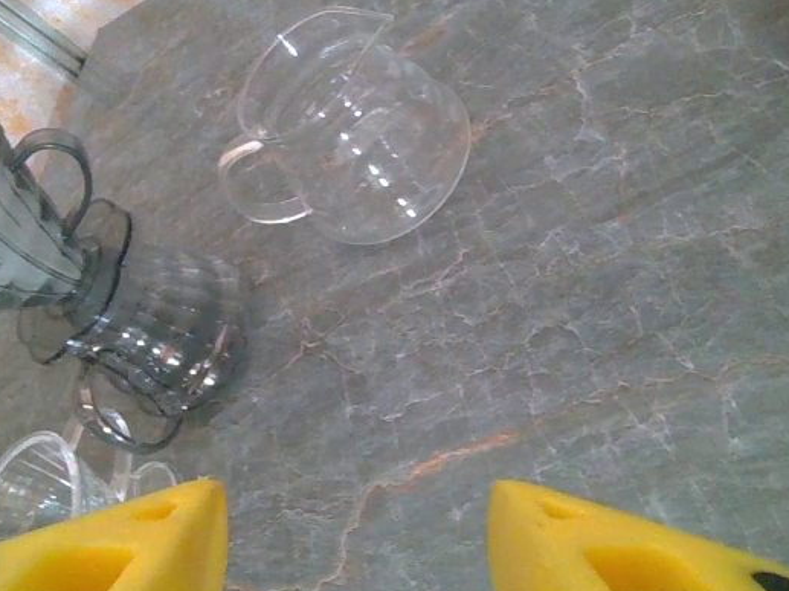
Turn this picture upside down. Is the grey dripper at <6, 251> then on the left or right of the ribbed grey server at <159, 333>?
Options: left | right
right
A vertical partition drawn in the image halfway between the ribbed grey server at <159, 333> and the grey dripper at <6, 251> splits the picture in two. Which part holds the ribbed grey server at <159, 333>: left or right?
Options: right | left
right
